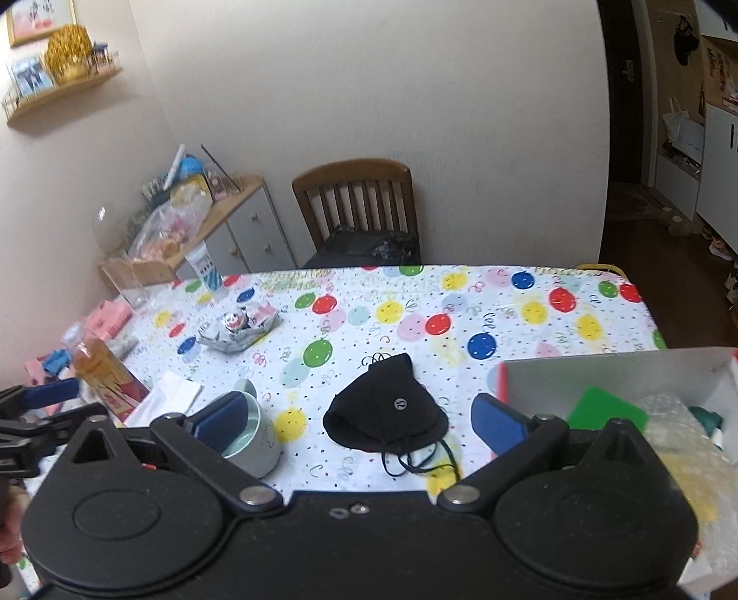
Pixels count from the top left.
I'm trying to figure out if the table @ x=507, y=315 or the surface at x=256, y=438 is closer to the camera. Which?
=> The surface at x=256, y=438 is closest.
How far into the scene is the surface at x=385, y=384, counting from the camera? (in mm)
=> 380mm or so.
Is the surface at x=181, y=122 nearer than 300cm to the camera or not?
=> Yes
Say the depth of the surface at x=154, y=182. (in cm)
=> 104.1cm.
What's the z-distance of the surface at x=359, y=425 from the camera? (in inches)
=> Around 13.7in.
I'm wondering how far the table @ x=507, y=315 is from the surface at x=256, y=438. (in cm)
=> My estimate is 35.8cm.
